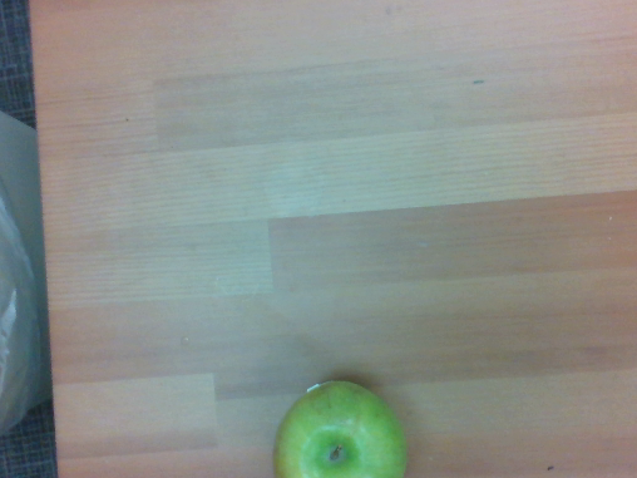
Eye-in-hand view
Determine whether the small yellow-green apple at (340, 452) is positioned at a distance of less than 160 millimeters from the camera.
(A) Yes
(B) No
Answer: B
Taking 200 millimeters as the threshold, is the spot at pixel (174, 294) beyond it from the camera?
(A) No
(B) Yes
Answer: B
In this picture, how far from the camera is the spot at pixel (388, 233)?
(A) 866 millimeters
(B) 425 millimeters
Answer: B
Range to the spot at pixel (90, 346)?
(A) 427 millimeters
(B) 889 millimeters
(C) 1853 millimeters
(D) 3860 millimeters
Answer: A
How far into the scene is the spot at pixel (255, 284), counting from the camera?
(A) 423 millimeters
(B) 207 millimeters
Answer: A
